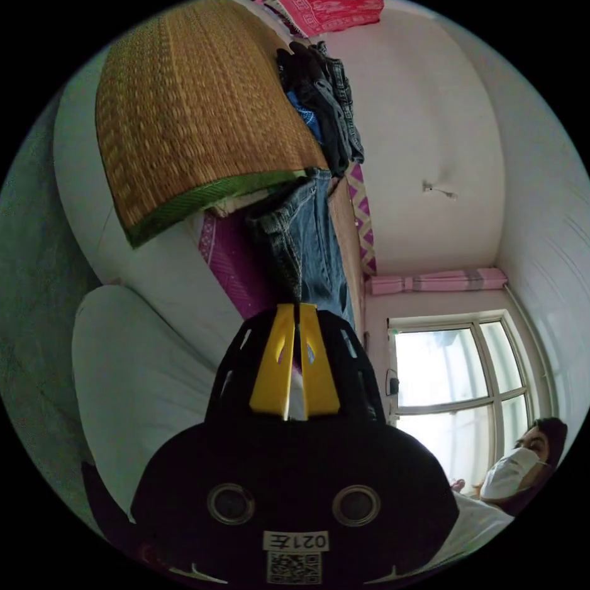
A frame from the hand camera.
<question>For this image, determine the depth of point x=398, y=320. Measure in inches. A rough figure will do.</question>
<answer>75 in.</answer>
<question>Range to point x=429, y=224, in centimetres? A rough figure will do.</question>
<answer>176 cm.</answer>
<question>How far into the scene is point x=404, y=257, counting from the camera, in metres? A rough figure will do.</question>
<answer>2.14 m.</answer>
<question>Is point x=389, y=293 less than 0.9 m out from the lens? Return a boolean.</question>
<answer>False</answer>
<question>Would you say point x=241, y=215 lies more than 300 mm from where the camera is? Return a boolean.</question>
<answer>False</answer>
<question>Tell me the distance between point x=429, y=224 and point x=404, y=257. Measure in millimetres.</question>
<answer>563 mm.</answer>
